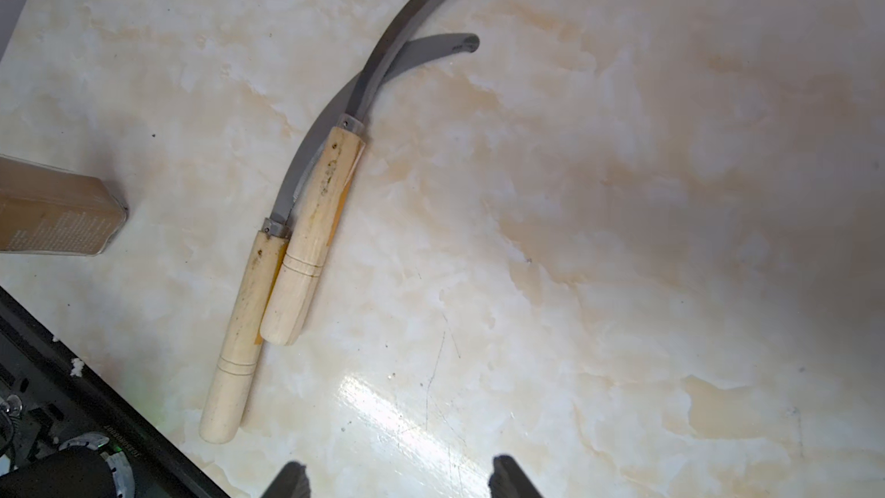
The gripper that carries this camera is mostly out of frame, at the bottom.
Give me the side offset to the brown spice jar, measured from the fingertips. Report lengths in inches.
left by 8.2 inches
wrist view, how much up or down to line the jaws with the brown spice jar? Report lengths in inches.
up by 0.8 inches
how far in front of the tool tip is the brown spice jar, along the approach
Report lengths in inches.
5.4 inches
